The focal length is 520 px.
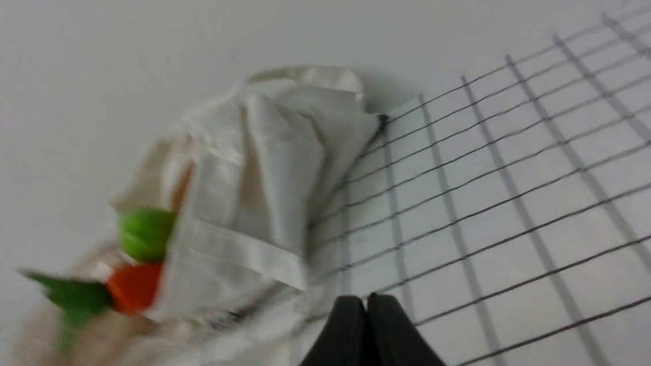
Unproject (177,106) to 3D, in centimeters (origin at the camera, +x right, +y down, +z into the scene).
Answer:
(-16.9, -8.7, 61.5)

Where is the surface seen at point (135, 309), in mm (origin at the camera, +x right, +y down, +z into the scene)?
(-155, 104, 436)

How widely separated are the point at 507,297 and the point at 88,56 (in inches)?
19.69

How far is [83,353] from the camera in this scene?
0.582 meters

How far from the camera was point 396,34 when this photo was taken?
553 millimetres

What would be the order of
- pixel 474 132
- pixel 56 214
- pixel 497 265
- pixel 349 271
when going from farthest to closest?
pixel 56 214 > pixel 474 132 > pixel 349 271 > pixel 497 265

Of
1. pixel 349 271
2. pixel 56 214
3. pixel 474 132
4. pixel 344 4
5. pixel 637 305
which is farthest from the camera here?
pixel 56 214

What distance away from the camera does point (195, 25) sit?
1.835 ft

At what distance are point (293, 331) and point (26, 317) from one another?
0.538 m

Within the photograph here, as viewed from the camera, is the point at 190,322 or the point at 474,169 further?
the point at 190,322

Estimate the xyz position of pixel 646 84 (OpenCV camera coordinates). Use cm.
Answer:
(25.0, -7.7, 40.2)

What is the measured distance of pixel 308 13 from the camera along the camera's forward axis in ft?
1.789

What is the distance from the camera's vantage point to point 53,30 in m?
0.571

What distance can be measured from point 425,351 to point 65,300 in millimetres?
418

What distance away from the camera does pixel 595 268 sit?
29.8 cm

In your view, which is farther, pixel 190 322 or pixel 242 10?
pixel 242 10

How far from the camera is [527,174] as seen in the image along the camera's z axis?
39.1 cm

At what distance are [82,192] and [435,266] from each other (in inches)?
20.05

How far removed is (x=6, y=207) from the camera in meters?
0.714

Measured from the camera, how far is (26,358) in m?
0.621

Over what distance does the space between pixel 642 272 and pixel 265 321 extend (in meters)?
0.279

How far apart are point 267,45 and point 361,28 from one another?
0.337ft

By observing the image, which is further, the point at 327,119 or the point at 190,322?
the point at 327,119
